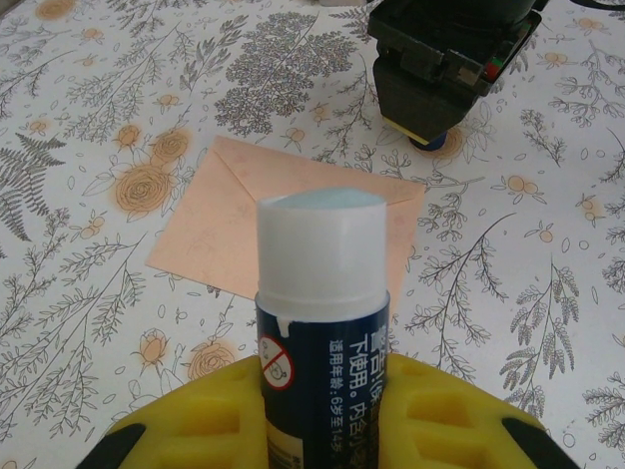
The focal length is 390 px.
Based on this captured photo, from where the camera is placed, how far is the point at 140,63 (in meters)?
0.350

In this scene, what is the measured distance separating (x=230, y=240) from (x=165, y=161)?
3.57 inches

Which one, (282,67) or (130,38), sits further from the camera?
(130,38)

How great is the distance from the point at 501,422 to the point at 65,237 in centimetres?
29.2

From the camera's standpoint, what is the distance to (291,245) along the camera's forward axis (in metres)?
0.061

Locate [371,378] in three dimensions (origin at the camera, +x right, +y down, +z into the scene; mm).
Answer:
(10, 25, 68)

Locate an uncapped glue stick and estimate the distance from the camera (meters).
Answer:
(322, 264), 0.061 meters

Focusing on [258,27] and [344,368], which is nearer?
[344,368]

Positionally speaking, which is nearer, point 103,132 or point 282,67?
point 103,132

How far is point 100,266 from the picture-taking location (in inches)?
10.14

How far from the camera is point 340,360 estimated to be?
6.3 cm

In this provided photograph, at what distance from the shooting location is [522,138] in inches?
11.21

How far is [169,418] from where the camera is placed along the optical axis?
6.6 cm

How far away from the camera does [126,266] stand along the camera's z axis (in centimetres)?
25.6

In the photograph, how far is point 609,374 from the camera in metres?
0.208

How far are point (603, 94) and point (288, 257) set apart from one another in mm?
351

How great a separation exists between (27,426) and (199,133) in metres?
0.218

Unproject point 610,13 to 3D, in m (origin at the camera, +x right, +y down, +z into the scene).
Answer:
(0.266, -0.197, 0.342)
